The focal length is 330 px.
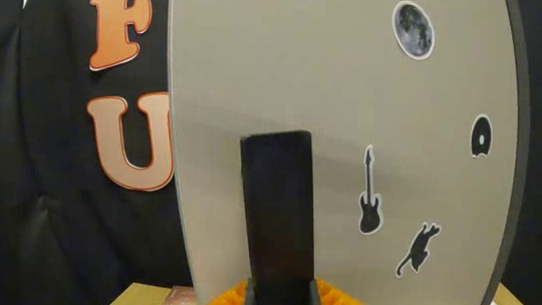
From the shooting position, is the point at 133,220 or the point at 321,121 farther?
the point at 133,220

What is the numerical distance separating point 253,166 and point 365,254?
10.8 centimetres

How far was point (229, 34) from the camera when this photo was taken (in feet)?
0.514

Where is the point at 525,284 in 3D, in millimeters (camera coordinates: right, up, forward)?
(1064, -656, 927)

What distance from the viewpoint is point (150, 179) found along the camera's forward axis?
83.5cm

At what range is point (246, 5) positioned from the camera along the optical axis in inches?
6.18

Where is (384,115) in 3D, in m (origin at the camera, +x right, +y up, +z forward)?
(0.070, 0.025, 0.186)

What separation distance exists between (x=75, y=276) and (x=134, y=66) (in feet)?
2.726

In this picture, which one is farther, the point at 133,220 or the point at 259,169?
the point at 133,220

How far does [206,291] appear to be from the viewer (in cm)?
16.0

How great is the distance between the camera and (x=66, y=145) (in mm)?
859

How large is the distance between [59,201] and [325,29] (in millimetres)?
1045

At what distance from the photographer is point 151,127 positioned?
2.633 ft

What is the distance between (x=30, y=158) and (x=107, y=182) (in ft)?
1.045

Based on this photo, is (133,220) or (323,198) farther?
(133,220)

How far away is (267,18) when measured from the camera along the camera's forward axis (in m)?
0.161

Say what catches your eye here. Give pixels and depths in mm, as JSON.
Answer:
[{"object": "door handle", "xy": [278, 241], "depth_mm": 153}]

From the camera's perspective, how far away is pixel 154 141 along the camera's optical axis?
2.654 ft
